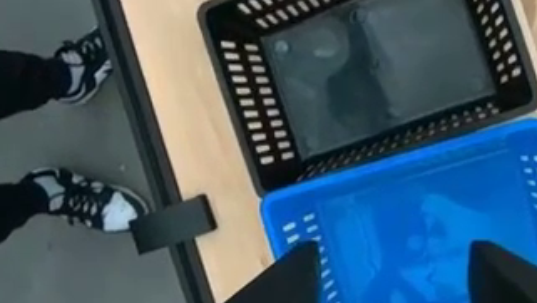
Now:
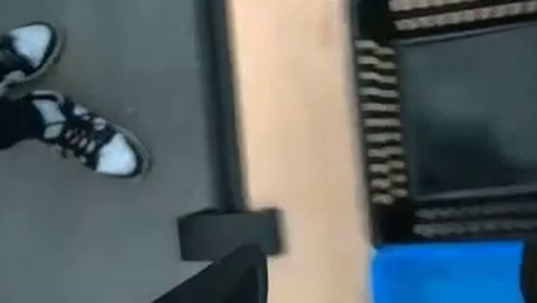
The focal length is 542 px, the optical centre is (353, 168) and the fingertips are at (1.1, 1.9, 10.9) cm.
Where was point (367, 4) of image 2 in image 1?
[216, 14]
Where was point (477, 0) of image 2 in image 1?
out of view
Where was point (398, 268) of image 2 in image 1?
[282, 208]
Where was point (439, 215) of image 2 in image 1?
[320, 164]
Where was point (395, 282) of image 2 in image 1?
[283, 220]
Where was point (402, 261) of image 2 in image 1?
[284, 202]
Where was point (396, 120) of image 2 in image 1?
[271, 99]
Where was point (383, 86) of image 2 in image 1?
[248, 74]
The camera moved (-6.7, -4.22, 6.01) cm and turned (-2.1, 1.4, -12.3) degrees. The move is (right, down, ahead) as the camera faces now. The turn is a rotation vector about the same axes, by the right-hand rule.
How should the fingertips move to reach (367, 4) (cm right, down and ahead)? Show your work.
Same point in image 1: (216, 14)
Lens distortion: small
Without the rotation = (216, 14) rotated by (2.1, -1.4, 12.3) degrees = (239, -36)
Shift in x = 239 - 367 = -128 px
Pixels from centre = 239 - 353 = -114 px
Depth = (focal length * move right - pixels from centre * move ahead) / shift = (542 * (-6.7) - (-114) * 6.01) / (-128) = (-3631.4 - (-685.14)) / (-128) = -2946.26 / (-128) = 23.0 cm
Right of the camera = (x - centre x) * depth / focal length = (367 - 353) * 23.0 / 542 = 0.6 cm
Down from the camera = (y - centre y) * depth / focal length = (4 - 168) * 23.0 / 542 = -7.0 cm
Offset = (right, down, depth) - fingertips = (0.6, -7.0, 23.0) - (1.1, 1.9, 10.9) = (-0.5, -8.9, 12.1) cm
Would closing now pinch that exact spot? no
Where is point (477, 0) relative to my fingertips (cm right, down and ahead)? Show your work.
Same point in image 1: out of view, so can't triangulate
Estimated depth: about 23.9 cm
Right of the camera = (x - centre x) * depth / focal length = (477 - 353) * 23.9 / 542 = 5.5 cm
Down from the camera = (y - centre y) * depth / focal length = (0 - 168) * 23.9 / 542 = -7.4 cm
Offset = (right, down, depth) - fingertips = (5.5, -7.4, 23.9) - (1.1, 1.9, 10.9) = (4.4, -9.3, 13.0) cm
Would closing now pinch that exact spot? no
